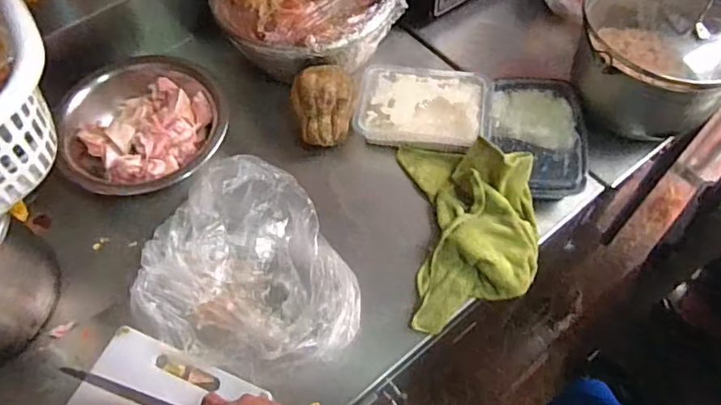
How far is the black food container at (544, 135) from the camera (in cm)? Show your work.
Edge pixels: (535, 78), (535, 199)
Actual span ~ 17.6 cm
Apparent span = 199 - 78 = 121 px
Focal length ~ 530 px
Distance from the camera = focal length * actual span / apparent span = 530 * 17.6 / 121 = 77.1 cm
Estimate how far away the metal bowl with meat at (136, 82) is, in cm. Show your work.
Edge pixels: (57, 125), (228, 125)
Actual span ~ 25.2 cm
Apparent span = 228 - 57 = 171 px
Distance from the camera = focal length * actual span / apparent span = 530 * 25.2 / 171 = 78.1 cm
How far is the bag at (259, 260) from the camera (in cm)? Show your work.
Edge pixels: (130, 289), (359, 287)
Actual span ~ 29.4 cm
Apparent span = sqrt((359 - 130)**2 + (289 - 287)**2) = 229 px
Distance from the camera = focal length * actual span / apparent span = 530 * 29.4 / 229 = 68.0 cm
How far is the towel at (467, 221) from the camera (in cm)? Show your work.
Edge pixels: (434, 151), (434, 334)
Actual span ~ 24.6 cm
Apparent span = 334 - 151 = 183 px
Distance from the camera = focal length * actual span / apparent span = 530 * 24.6 / 183 = 71.2 cm
